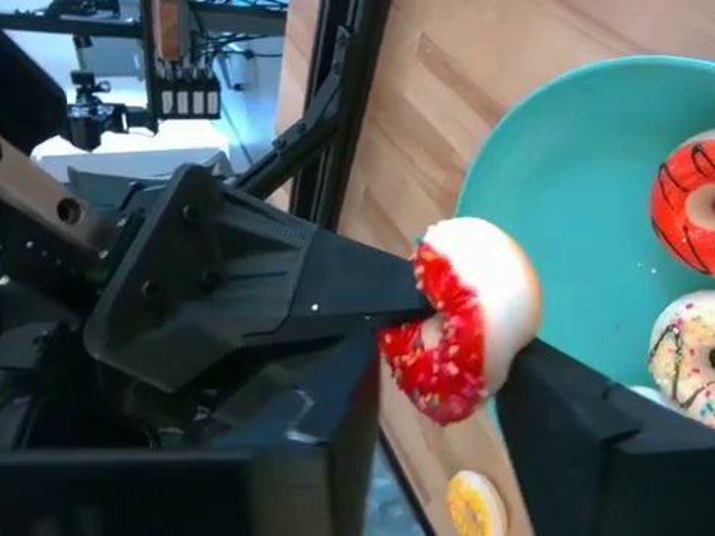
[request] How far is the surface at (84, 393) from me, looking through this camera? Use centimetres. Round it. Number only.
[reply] 15
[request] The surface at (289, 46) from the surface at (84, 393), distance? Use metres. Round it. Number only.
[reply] 0.44
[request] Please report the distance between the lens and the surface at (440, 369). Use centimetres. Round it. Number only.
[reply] 10
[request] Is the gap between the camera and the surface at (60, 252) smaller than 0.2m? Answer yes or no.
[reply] Yes
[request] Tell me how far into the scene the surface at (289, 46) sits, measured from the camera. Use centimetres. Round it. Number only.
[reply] 50
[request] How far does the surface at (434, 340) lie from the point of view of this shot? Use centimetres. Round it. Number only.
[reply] 10
